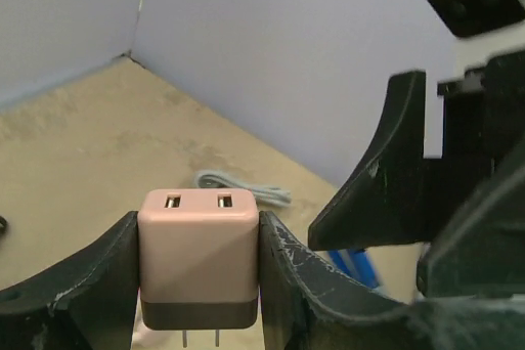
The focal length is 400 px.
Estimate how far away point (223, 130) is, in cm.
80.0
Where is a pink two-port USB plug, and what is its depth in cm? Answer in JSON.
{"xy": [200, 258], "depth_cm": 12.9}
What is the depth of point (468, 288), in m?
0.134
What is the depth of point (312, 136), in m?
0.795
